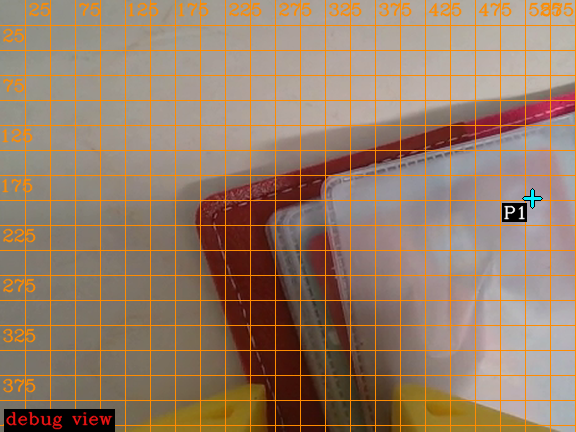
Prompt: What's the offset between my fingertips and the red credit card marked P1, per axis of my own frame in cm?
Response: 4.3 to the right, 3.2 up, 2.8 forward

